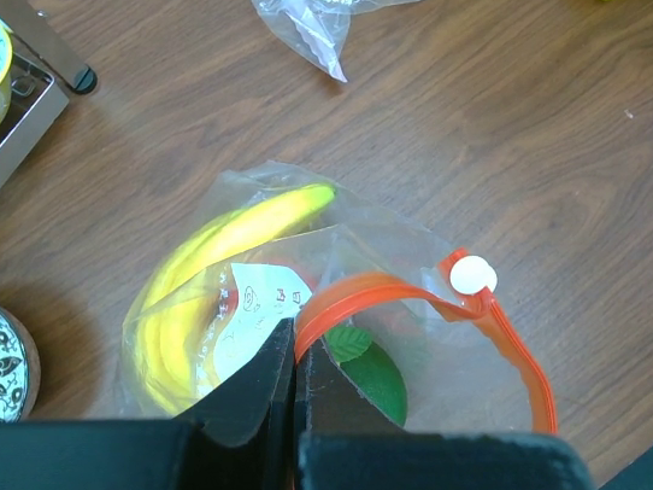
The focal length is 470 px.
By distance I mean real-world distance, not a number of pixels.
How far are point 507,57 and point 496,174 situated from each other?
97mm

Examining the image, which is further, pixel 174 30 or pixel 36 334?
pixel 174 30

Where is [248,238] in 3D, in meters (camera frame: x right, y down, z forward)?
(-0.046, -0.004, 0.280)

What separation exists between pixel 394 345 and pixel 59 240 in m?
0.258

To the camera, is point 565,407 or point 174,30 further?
point 174,30

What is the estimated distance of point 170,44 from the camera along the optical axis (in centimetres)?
36.8

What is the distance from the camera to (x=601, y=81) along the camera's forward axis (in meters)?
0.373

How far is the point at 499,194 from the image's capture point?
357 millimetres

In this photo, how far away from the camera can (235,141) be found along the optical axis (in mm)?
358

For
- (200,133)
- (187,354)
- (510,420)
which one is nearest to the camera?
(187,354)

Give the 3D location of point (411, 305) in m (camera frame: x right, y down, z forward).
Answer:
(0.062, 0.045, 0.344)

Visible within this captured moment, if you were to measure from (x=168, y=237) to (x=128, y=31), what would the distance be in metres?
0.168

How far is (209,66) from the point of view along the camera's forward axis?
36.6cm

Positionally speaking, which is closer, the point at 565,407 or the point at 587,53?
the point at 565,407

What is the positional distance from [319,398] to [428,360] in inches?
10.61

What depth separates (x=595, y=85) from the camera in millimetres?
372

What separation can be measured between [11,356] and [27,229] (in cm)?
9.2

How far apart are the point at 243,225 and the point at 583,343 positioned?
10.27 inches

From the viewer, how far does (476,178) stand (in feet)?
1.177

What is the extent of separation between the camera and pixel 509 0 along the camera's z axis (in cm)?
38.1

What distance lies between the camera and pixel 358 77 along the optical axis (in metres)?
0.368

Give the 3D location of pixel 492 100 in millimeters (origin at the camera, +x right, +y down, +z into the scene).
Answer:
(130, -113, 368)

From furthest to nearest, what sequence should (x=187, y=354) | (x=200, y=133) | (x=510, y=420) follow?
(x=200, y=133)
(x=510, y=420)
(x=187, y=354)
